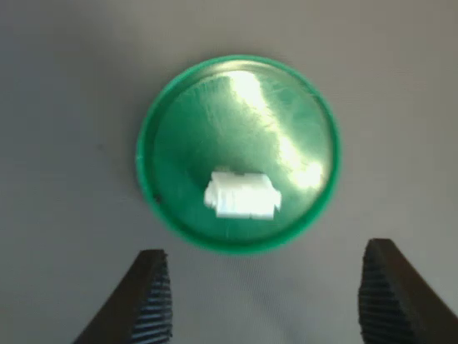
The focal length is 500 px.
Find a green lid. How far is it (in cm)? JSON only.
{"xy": [241, 114], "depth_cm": 21.0}
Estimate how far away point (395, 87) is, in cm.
21.4
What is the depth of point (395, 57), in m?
0.210
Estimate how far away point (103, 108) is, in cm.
20.6
